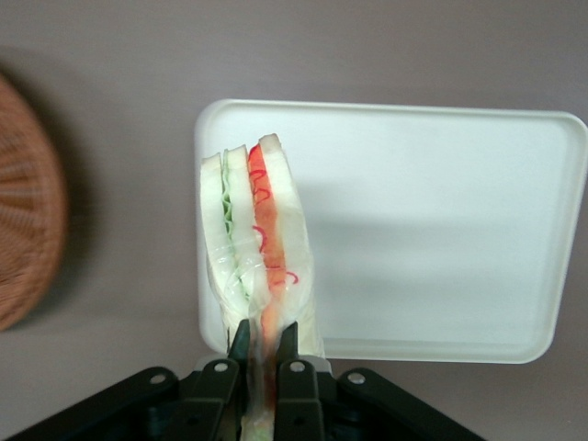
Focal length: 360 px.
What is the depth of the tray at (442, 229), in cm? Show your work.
Actual span ≈ 26.9 cm
Opposite edges: (383, 359), (393, 106)
Span in the image = √((393 − 383)² + (359 − 106)²) = 253 px
Depth = focal length × actual span / span in the image = 360 × 26.9 / 253 = 38.3 cm
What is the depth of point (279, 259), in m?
0.159
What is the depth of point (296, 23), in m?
0.330
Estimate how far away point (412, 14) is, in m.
0.327
